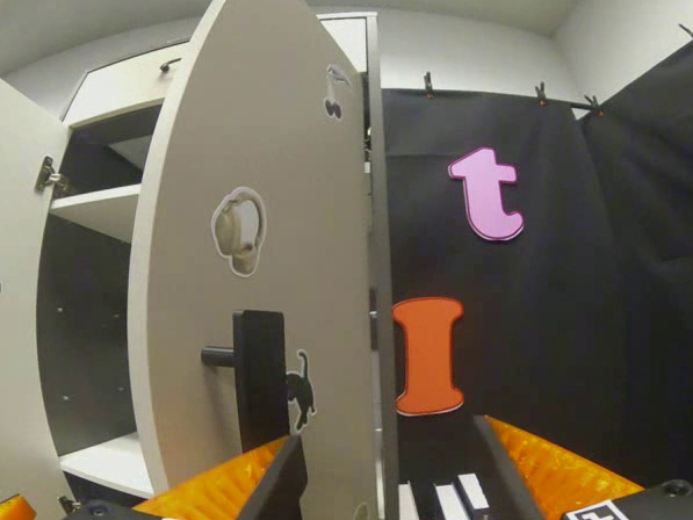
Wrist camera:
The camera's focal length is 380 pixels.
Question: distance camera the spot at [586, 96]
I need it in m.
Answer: ~0.938 m

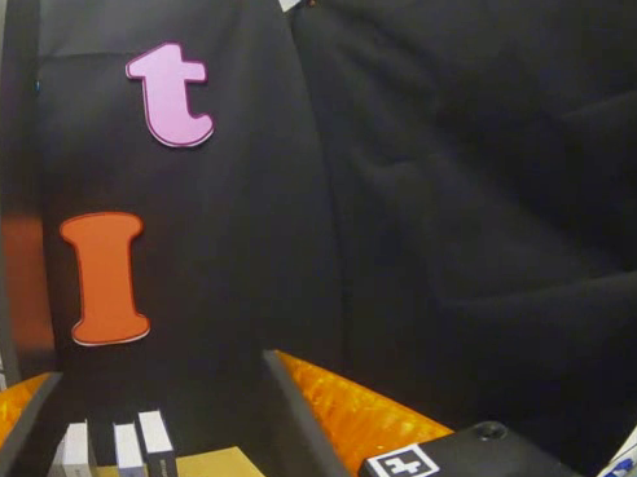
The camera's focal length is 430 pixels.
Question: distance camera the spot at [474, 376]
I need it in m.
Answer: ~0.822 m

